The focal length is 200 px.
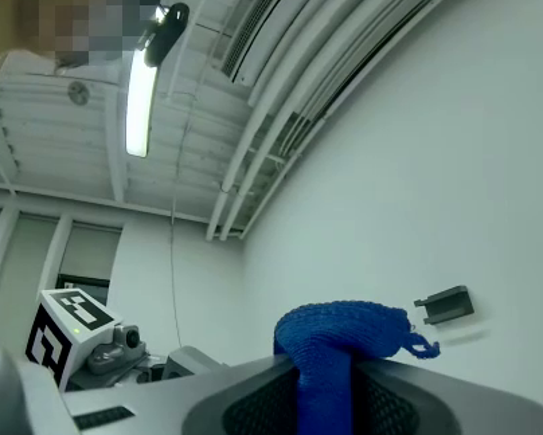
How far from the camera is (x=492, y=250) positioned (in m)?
0.379

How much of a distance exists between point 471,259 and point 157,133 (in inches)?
95.59

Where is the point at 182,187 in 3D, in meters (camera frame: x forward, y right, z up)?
(2.436, -1.049, 0.366)

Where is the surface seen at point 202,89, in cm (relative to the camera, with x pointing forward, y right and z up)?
(161.5, -60.4, 105.3)

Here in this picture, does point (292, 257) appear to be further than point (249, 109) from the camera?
No

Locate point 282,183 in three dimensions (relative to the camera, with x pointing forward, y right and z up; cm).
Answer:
(203.8, 10.6, 33.9)

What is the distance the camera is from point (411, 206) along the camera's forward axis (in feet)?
2.340

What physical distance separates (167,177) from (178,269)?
3.353 ft

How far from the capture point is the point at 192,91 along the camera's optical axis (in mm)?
1625

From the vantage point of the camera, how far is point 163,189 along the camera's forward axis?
2.426 meters

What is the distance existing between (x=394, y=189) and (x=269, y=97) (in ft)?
3.417

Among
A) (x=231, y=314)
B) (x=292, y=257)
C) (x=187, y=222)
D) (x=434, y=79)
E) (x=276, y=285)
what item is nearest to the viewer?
(x=434, y=79)

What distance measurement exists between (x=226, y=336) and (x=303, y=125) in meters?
2.206

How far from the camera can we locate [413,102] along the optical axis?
80.9cm

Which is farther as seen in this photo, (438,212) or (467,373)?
(438,212)

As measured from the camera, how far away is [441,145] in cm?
63.4

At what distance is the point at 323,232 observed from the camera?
125.2 cm

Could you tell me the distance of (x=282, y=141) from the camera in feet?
5.931

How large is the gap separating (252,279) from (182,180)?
1.373 meters

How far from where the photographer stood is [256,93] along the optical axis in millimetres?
1404

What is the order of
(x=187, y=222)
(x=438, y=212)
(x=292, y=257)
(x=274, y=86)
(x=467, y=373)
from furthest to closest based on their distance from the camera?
(x=187, y=222) > (x=292, y=257) > (x=274, y=86) > (x=438, y=212) > (x=467, y=373)

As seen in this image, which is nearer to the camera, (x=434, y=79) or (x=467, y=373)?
(x=467, y=373)

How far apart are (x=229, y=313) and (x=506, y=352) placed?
2393 millimetres
